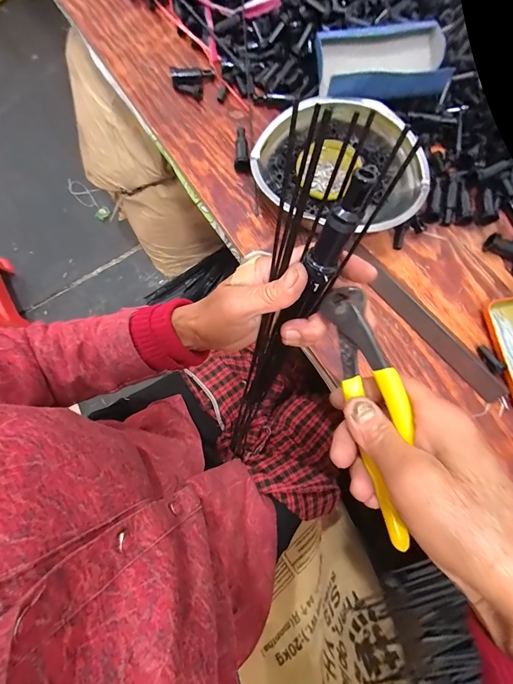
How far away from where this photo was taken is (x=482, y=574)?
5.27 inches

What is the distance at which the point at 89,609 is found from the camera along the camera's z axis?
16.3cm

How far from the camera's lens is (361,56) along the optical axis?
0.456m

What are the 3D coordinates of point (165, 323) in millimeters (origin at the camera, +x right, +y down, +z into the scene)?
(-78, -16, 277)

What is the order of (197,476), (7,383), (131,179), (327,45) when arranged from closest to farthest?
(7,383), (197,476), (327,45), (131,179)

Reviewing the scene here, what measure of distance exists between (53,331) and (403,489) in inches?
12.74

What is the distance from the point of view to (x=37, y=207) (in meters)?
1.464

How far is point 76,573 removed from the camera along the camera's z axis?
16.4 cm

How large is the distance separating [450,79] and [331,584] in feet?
2.821

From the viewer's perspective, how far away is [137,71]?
52.5 cm

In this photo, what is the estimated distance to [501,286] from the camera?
0.441 metres

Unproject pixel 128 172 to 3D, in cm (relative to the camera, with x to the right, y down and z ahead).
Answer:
(-34.7, -46.0, 87.0)

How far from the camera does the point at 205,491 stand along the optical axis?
0.388 meters

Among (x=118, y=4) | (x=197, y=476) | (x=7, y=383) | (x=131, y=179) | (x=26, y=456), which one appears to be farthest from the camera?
(x=131, y=179)

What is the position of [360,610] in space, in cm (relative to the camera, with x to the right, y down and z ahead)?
(17.0, 43.7, 52.2)

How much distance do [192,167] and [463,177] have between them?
1.284 ft

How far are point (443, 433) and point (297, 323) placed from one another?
0.393 ft

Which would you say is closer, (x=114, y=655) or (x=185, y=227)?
(x=114, y=655)

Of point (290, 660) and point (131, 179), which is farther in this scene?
point (131, 179)

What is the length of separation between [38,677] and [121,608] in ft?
0.168

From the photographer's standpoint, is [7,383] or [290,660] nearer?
[7,383]

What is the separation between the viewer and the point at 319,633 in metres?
0.702

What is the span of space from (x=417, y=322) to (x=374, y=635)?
1.550 feet
